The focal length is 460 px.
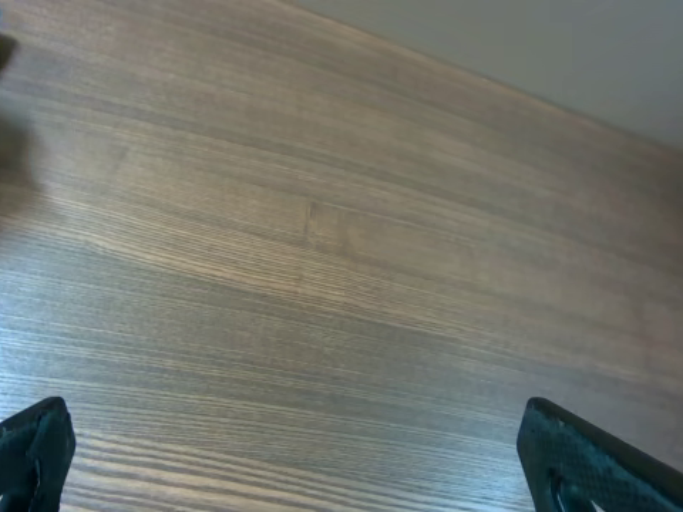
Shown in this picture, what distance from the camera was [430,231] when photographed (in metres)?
0.452

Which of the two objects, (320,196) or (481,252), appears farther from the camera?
(481,252)

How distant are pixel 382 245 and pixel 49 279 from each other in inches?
10.51

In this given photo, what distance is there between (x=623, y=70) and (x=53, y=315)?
0.686 m

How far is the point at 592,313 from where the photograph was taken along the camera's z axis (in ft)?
1.596

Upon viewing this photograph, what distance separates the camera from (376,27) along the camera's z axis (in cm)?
56.4

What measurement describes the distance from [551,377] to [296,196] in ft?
0.912

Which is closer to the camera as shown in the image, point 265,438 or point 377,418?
point 265,438

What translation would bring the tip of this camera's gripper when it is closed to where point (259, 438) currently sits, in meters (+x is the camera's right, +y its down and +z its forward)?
(-0.045, 0.089, 0.210)

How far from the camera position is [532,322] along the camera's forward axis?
44.9 centimetres

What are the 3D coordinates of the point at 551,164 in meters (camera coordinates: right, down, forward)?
(0.251, -0.111, 0.579)

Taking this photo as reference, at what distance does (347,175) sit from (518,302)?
202 millimetres

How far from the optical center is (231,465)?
0.290 m

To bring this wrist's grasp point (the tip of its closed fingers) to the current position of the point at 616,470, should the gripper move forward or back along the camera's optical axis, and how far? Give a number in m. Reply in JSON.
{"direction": "back", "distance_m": 0.024}

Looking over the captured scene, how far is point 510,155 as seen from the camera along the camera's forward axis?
556 millimetres

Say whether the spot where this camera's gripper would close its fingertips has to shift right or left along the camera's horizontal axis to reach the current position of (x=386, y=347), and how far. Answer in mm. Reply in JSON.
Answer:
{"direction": "right", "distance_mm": 45}

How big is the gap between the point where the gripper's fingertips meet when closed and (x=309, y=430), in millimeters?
242

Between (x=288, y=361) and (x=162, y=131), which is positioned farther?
(x=162, y=131)

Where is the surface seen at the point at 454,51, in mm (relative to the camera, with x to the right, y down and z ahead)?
(140, -255, 590)

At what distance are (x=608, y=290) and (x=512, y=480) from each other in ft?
0.817

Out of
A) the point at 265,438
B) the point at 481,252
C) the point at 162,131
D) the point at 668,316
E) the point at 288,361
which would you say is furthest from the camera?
the point at 668,316

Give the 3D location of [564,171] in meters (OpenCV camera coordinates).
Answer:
(0.268, -0.102, 0.583)

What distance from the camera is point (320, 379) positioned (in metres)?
0.341

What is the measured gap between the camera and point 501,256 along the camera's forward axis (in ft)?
1.554

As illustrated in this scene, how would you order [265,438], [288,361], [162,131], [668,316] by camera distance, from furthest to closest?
[668,316]
[162,131]
[288,361]
[265,438]

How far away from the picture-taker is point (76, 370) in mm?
278

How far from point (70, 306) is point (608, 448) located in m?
0.313
